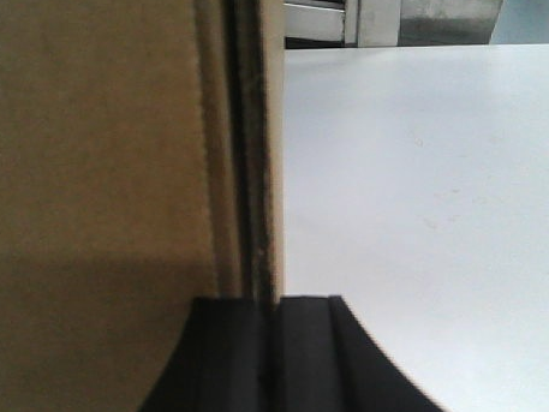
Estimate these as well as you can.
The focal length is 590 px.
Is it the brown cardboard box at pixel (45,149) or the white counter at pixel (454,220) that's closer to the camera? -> brown cardboard box
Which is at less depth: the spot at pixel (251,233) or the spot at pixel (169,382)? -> spot at pixel (169,382)
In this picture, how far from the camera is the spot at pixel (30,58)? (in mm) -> 94
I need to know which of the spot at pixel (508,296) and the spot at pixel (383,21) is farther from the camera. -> spot at pixel (383,21)
